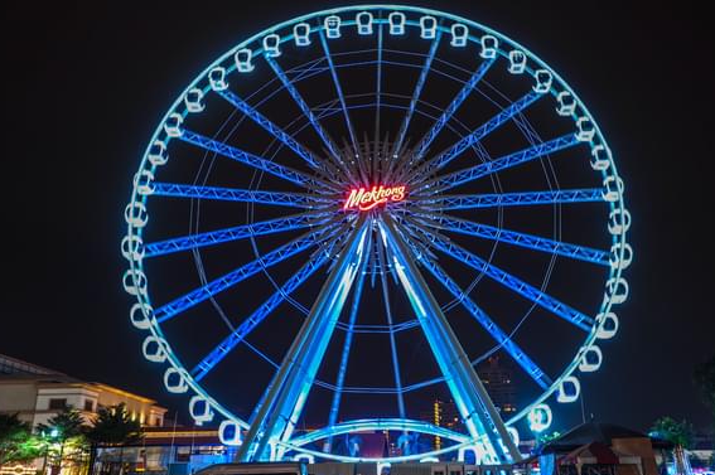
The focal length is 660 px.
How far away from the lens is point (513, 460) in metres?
25.1

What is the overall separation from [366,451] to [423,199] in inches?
1102

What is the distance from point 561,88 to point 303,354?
15.9m

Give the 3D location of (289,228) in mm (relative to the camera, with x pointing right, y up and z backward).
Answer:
(-2819, 367, -27417)

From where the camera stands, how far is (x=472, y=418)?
26601mm

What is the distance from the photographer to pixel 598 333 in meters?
26.3

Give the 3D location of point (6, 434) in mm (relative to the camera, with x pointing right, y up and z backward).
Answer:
(-23646, -13279, -44921)

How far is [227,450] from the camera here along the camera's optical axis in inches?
1805

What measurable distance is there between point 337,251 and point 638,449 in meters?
14.9

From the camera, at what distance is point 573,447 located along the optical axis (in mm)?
27469

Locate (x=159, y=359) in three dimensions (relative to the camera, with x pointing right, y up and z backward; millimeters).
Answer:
(-7811, -4831, -26159)

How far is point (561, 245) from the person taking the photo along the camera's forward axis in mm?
26944

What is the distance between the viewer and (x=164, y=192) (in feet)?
90.7

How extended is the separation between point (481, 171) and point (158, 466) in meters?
50.2

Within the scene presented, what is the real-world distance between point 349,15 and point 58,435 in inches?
1458

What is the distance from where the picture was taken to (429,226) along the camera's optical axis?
2747cm

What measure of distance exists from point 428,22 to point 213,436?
5238 cm

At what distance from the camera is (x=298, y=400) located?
26607mm
